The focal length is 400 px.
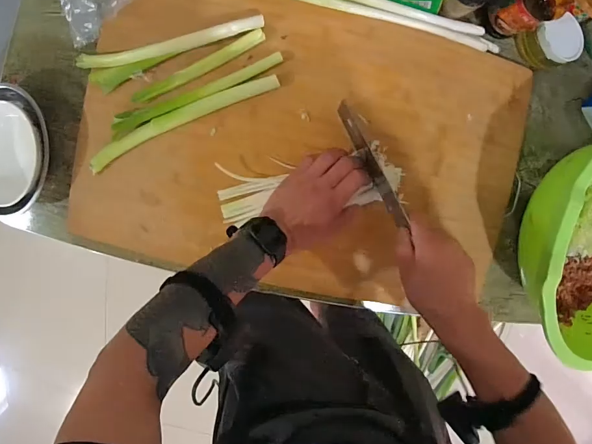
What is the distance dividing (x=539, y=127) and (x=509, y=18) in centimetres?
19.3

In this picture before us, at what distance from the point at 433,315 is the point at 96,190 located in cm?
47.9

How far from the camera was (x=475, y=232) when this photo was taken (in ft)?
1.846

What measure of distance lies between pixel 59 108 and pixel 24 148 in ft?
0.273

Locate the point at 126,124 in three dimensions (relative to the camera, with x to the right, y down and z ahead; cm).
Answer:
(-23.6, -12.9, 50.6)

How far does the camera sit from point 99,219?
1.800 feet

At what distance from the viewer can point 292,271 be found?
0.555 metres

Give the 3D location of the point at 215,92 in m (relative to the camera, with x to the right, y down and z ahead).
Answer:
(-0.108, -0.169, 0.505)

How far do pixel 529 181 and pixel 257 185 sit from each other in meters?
0.427

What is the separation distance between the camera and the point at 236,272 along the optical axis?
42.0 cm

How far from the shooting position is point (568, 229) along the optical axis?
15.86 inches

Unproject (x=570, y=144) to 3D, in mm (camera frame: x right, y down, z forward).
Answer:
(480, -122, 572)

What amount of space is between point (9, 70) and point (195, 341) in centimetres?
54.9

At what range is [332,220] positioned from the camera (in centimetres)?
48.4

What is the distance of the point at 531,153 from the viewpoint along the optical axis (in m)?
0.556

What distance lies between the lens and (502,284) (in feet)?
1.945

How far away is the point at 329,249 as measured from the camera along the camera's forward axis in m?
0.559
